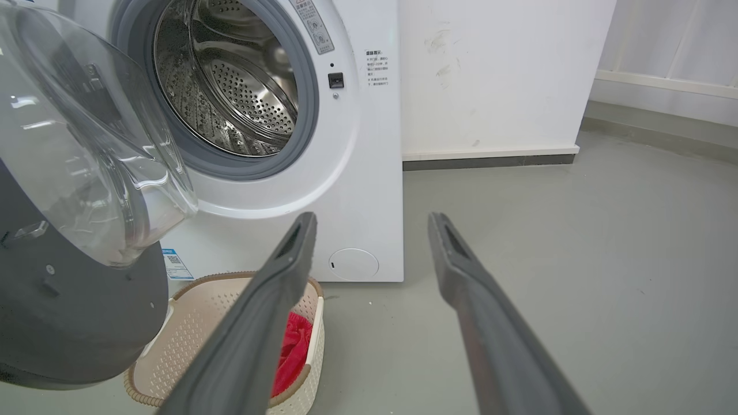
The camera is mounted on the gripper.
i need the depth for point 572,311
Options: 368 mm | 226 mm | 600 mm | 138 mm
600 mm
Point 244,59 — depth?
Options: 3209 mm | 779 mm | 1581 mm
779 mm
Give me the direct distance from point 518,211 to point 247,17.
Options: 4388 mm | 921 mm | 2010 mm | 9580 mm
921 mm
What is the depth value of point 518,211?
Options: 456 mm | 884 mm | 235 mm
884 mm
What distance is point 383,57 from the camera at?
Options: 225 mm | 397 mm | 127 mm
397 mm
Please tell me whether point 550,173 or point 247,17 is farther from the camera.
Options: point 550,173 | point 247,17
point 550,173
